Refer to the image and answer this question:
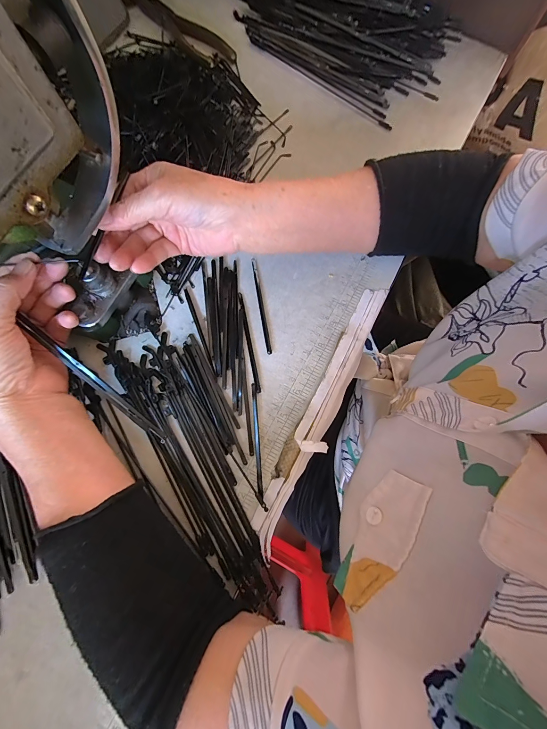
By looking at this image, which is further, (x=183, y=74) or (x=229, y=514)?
(x=183, y=74)

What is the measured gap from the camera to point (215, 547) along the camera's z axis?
0.247 metres

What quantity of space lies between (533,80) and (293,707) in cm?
99.4

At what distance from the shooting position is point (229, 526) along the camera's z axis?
0.251 metres

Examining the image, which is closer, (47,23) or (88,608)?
(47,23)

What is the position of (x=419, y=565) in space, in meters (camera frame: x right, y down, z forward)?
(0.088, 0.121, 0.181)

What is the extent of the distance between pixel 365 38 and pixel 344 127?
106 millimetres

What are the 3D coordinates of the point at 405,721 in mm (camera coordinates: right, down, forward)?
(52, 141, 118)

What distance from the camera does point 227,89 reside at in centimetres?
34.4

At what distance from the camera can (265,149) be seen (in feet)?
1.074

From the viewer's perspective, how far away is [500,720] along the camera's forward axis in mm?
109

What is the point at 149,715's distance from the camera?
15.8cm

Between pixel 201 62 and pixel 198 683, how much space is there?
1.785 feet

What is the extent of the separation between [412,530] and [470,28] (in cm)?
57.0

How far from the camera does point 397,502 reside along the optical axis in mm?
218

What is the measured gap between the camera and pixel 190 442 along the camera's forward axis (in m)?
0.266

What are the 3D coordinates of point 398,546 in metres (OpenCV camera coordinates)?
(0.083, 0.121, 0.199)

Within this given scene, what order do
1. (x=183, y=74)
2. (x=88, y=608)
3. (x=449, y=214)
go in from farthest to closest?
(x=183, y=74) → (x=449, y=214) → (x=88, y=608)

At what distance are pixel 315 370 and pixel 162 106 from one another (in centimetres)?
32.1

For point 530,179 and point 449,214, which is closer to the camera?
point 530,179

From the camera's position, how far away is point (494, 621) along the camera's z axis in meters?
0.128

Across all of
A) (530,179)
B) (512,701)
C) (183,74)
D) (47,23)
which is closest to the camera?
(512,701)

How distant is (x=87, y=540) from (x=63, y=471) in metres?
0.048
